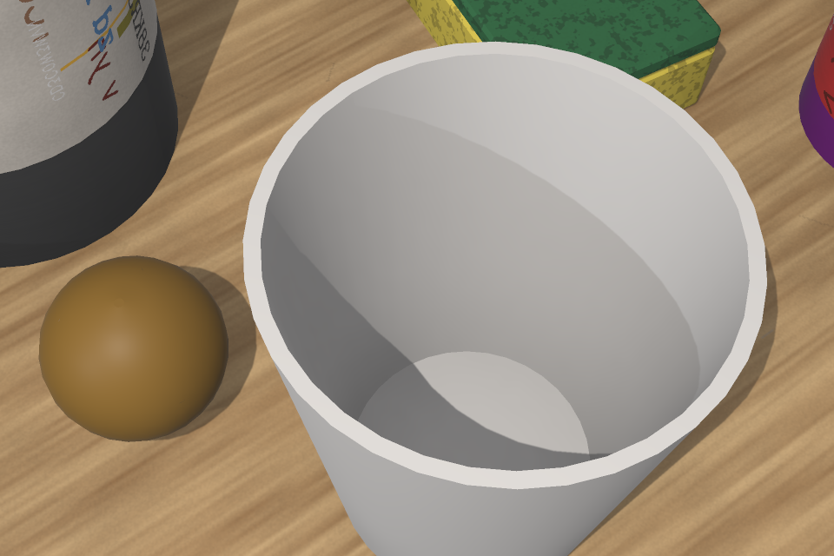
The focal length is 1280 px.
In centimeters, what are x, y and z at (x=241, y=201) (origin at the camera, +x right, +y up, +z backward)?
(-4.7, 2.0, -34.4)

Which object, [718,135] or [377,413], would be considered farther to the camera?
[718,135]

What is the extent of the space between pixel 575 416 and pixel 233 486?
8.3 centimetres

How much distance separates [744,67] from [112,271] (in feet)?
0.636

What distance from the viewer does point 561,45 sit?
333 millimetres

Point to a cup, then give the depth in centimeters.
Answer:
[499, 292], 29.8 centimeters

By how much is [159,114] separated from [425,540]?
144mm

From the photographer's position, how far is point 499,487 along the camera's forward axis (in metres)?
0.198

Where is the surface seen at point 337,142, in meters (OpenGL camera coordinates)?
(-0.015, 0.026, -0.242)

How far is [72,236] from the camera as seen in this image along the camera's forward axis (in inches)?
12.95

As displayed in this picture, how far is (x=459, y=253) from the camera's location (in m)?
0.288

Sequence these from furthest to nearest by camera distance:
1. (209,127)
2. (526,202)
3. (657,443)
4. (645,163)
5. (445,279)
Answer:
1. (209,127)
2. (445,279)
3. (526,202)
4. (645,163)
5. (657,443)

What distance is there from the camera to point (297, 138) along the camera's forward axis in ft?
0.757

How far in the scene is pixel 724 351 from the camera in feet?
0.713

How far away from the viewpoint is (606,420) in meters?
0.293

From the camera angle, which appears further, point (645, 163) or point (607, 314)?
point (607, 314)

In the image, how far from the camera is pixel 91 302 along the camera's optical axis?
27.9 centimetres

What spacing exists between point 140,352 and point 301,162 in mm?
68
